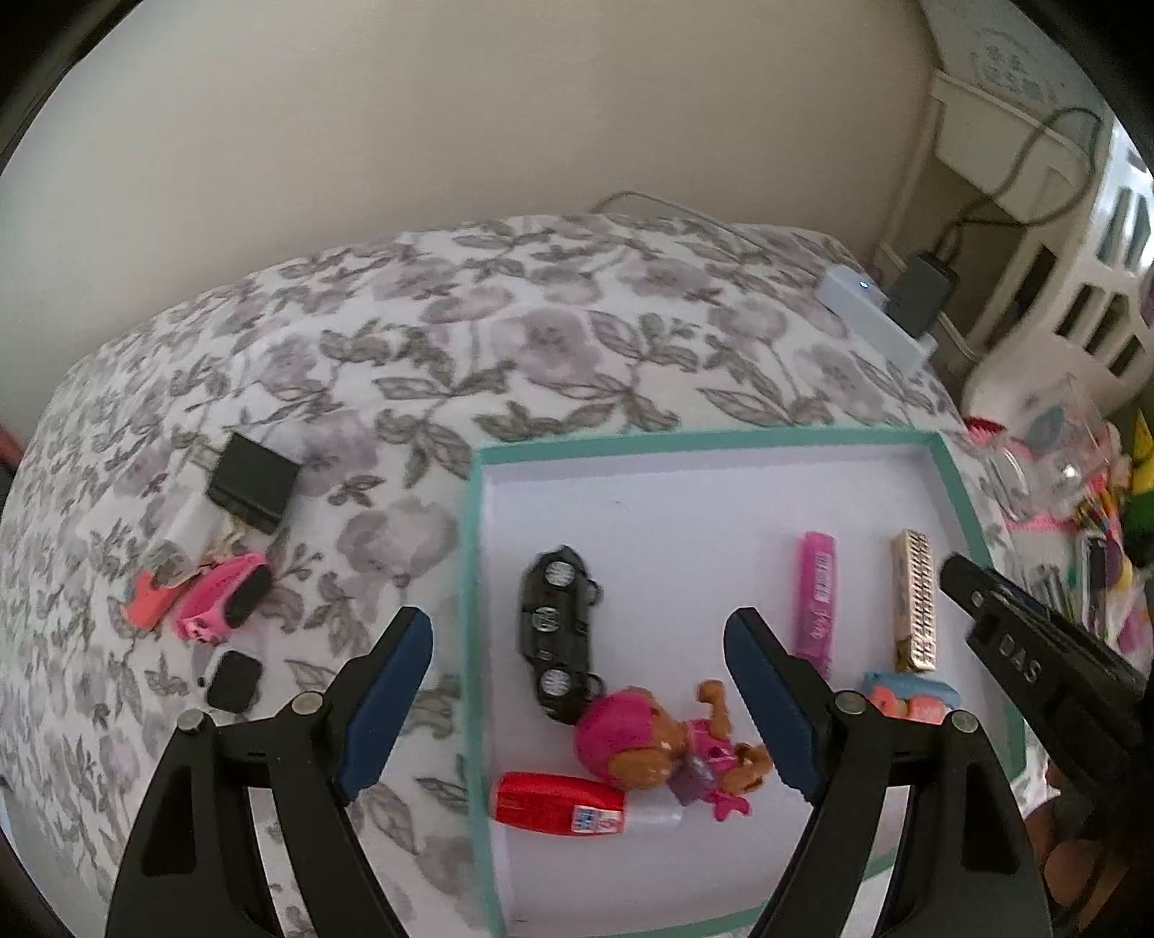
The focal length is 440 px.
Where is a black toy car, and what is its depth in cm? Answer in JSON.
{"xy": [554, 636], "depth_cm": 16.7}
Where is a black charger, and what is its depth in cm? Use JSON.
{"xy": [253, 482], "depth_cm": 20.1}
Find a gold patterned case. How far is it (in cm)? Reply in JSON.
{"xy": [914, 597], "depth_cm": 18.2}
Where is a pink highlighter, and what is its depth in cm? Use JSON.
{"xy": [817, 594], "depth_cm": 19.0}
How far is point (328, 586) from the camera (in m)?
0.21
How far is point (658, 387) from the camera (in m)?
0.27
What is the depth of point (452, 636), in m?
0.20
